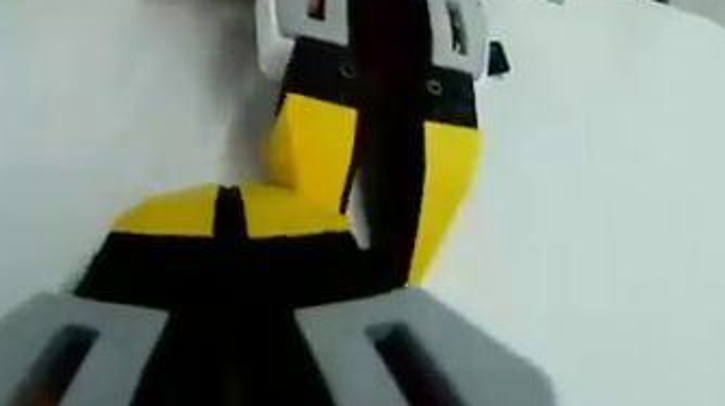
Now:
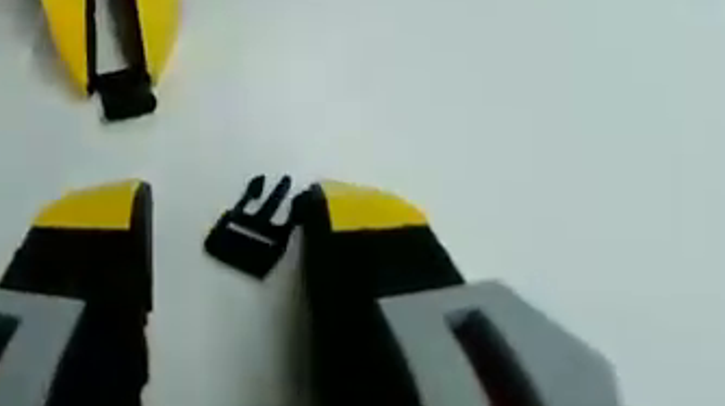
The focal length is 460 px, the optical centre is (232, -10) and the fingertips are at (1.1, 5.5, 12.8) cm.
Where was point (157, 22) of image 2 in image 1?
[439, 200]
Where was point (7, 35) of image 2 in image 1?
[188, 75]
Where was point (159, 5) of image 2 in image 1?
[450, 171]
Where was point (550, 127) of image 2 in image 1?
out of view
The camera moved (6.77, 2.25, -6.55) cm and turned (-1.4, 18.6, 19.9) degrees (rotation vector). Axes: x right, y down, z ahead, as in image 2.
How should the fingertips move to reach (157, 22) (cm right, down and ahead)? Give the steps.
Match in image 1: (439, 200)
Lens distortion: too large to triangulate
Estimated depth ≈ 19.7 cm
Right of the camera = (x − centre x) × depth ÷ focal length = (157 − 232) × 19.7 ÷ 460 = -3.2 cm
Down from the camera = (y − centre y) × depth ÷ focal length = (22 − (-10)) × 19.7 ÷ 460 = 1.4 cm
Offset = (right, down, depth) − fingertips = (-3.2, 1.4, 19.7) − (1.1, 5.5, 12.8) = (-4.3, -4.1, 6.9) cm
Between the fingers? no
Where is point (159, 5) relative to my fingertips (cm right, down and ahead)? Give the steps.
Match in image 1: (450, 171)
Lens distortion: too large to triangulate
Estimated depth ≈ 20.2 cm
Right of the camera = (x − centre x) × depth ÷ focal length = (159 − 232) × 20.2 ÷ 460 = -3.2 cm
Down from the camera = (y − centre y) × depth ÷ focal length = (5 − (-10)) × 20.2 ÷ 460 = 0.7 cm
Offset = (right, down, depth) − fingertips = (-3.2, 0.7, 20.2) − (1.1, 5.5, 12.8) = (-4.3, -4.8, 7.4) cm
Between the fingers? no
